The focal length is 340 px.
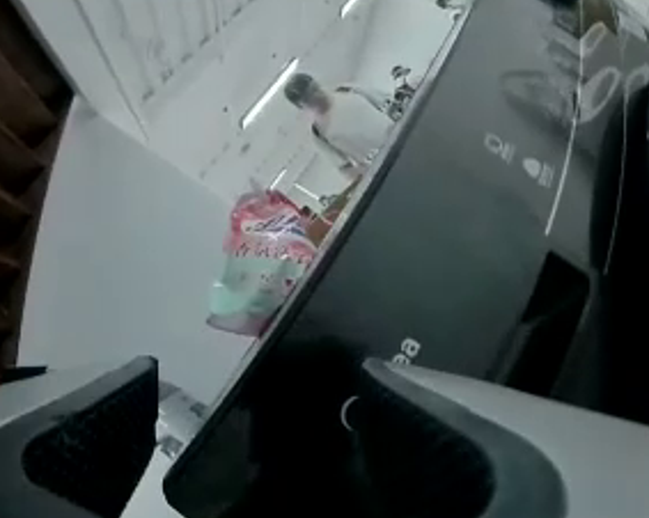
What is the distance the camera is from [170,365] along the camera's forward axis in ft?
5.146

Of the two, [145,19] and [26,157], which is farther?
[145,19]

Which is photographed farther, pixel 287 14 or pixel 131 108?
pixel 287 14

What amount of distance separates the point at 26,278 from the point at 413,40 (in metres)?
7.339

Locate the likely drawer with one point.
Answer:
[544,317]

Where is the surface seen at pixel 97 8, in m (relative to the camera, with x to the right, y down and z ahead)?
(-1.306, -1.467, 1.414)

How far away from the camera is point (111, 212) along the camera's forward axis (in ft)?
5.292

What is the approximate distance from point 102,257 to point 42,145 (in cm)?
78.0

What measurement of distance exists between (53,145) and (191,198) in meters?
0.882

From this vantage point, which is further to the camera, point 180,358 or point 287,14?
point 287,14

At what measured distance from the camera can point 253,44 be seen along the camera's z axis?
3299mm

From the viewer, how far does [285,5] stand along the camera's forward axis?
10.962ft

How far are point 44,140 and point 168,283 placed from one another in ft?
3.685

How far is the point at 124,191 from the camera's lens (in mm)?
1663

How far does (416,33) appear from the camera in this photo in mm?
6032

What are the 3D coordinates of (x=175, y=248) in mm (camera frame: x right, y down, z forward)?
(-760, -35, 1683)

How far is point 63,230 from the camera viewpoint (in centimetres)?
149.8

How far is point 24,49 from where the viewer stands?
112.8 centimetres
